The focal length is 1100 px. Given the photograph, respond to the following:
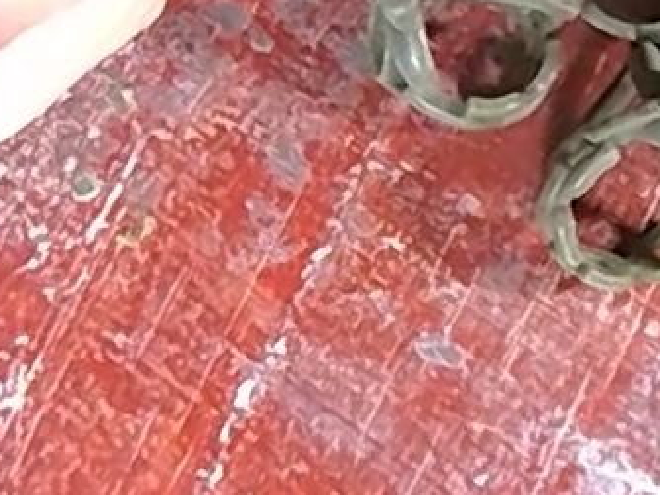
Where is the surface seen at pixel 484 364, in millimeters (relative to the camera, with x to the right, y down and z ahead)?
(21, 16, 152)

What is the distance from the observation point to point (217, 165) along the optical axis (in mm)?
155

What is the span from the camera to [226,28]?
158mm

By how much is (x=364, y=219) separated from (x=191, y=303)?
27 millimetres

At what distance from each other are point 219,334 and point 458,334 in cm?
3.3

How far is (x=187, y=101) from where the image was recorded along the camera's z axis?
156 millimetres

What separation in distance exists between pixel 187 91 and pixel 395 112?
1.18 inches

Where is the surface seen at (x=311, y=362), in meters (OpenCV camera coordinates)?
(-0.003, 0.016, 0.151)

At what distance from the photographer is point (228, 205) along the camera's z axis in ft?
0.506

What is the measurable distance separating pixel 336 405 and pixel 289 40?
0.052 meters

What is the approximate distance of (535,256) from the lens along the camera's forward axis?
154mm

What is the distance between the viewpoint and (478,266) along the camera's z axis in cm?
15.4

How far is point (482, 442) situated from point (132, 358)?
49 mm

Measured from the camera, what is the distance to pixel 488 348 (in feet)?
0.500

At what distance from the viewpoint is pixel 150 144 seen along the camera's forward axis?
15.5 centimetres

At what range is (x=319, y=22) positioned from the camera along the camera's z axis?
0.520 ft

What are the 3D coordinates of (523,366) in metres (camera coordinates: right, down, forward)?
(0.027, 0.016, 0.152)
